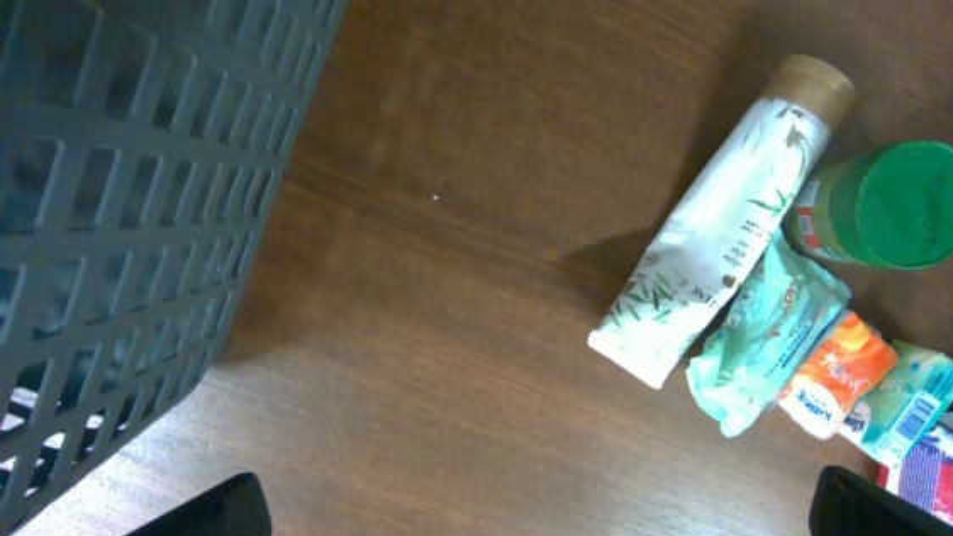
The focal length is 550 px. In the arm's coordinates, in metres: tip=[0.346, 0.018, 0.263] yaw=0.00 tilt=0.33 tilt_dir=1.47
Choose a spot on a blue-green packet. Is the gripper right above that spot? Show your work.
Blue-green packet: pixel (792, 297)
Spot straight below the gripper: (527, 306)
Error right in the image ≈ 0.159 m
Error up in the image ≈ 0.011 m
Image right, in the arm's axes = (cos(yaw), sin(yaw)) = (cos(0.00), sin(0.00)) = (1.000, 0.000)
Image up, in the arm's axes = (-sin(yaw), cos(yaw)) = (0.000, 1.000)
Move = error right × image right + error up × image up = 0.159 × (1.000, 0.000) + 0.011 × (0.000, 1.000) = (0.159, 0.011) m
New position = tip + move = (0.346, 0.018) + (0.159, 0.011) = (0.505, 0.029) m
Length of the move = √(0.159² + 0.011²) = 0.159 m
Lined up (within 0.02 m)? 0.159 ≥ 0.02, so no
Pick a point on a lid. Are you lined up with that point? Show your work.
Lid: pixel (918, 206)
Spot straight below the gripper: (527, 306)
Error right in the image ≈ 0.199 m
Error up in the image ≈ 0.063 m
Image right, in the arm's axes = (cos(yaw), sin(yaw)) = (cos(0.00), sin(0.00)) = (1.000, 0.000)
Image up, in the arm's axes = (-sin(yaw), cos(yaw)) = (0.000, 1.000)
Move = error right × image right + error up × image up = 0.199 × (1.000, 0.000) + 0.063 × (0.000, 1.000) = (0.199, 0.063) m
New position = tip + move = (0.346, 0.018) + (0.199, 0.063) = (0.545, 0.081) m
Length of the move = √(0.199² + 0.063²) = 0.209 m
Lined up (within 0.02 m)? 0.209 ≥ 0.02, so no
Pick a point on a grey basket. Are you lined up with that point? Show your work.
Grey basket: pixel (156, 87)
Spot straight below the gripper: (527, 306)
Error right in the image ≈ -0.119 m
Error up in the image ≈ 0.091 m
Image right, in the arm's axes = (cos(yaw), sin(yaw)) = (cos(0.00), sin(0.00)) = (1.000, 0.000)
Image up, in the arm's axes = (-sin(yaw), cos(yaw)) = (0.000, 1.000)
Move = error right × image right + error up × image up = -0.119 × (1.000, 0.000) + 0.091 × (0.000, 1.000) = (-0.119, 0.091) m
New position = tip + move = (0.346, 0.018) + (-0.119, 0.091) = (0.227, 0.109) m
Length of the move = √((-0.119)² + 0.091²) = 0.150 m
Lined up (within 0.02 m)? 0.150 ≥ 0.02, so no
